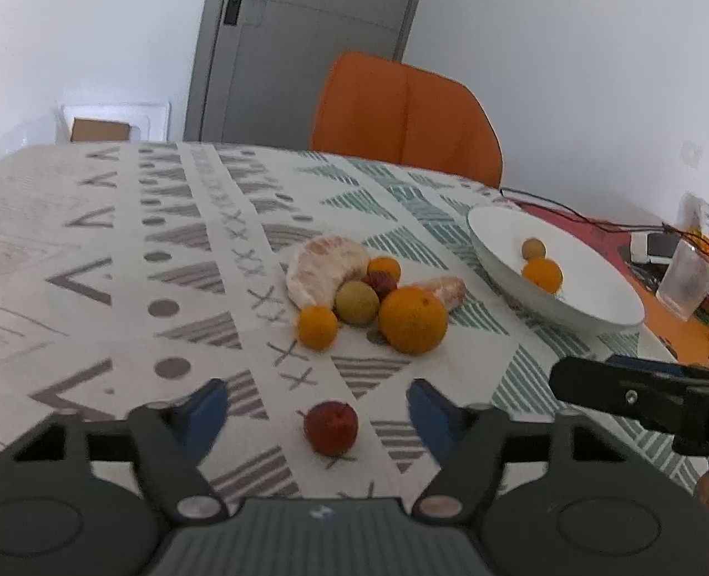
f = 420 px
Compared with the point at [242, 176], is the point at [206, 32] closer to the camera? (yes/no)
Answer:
no
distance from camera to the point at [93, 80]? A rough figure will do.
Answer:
1.21 meters
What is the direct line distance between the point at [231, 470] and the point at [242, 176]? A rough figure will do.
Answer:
0.32 meters
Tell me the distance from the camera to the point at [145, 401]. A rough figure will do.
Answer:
0.17 meters
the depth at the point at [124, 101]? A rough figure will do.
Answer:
1.32 meters
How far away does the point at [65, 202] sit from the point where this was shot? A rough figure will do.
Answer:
0.28 meters
